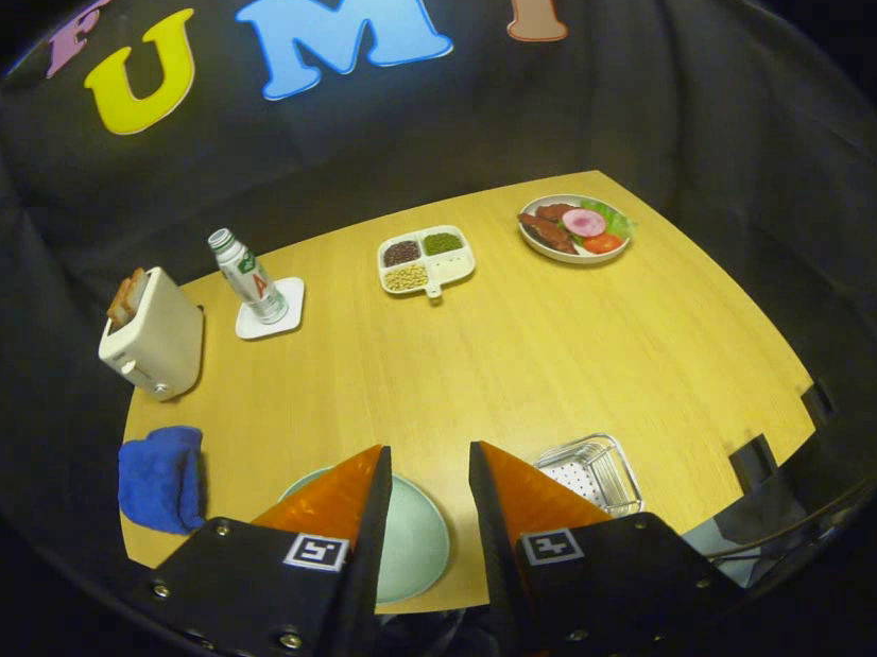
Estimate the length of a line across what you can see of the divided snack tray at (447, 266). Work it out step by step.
Actual size ≈ 17.0 cm
Edges: (379, 275), (473, 252)
Size in pixels = √((473 − 379)² + (275 − 252)²) = 97 px
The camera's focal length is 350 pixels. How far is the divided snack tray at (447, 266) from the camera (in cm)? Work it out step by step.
Depth = focal length × actual size ÷ size in pixels = 350 × 17.0 ÷ 97 = 61.3 cm
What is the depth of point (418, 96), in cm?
52.2
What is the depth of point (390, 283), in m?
0.571
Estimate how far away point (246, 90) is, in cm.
42.9
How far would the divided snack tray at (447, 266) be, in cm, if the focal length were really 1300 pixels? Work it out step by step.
Depth = focal length × actual size ÷ size in pixels = 1300 × 17.0 ÷ 97 = 227.8 cm
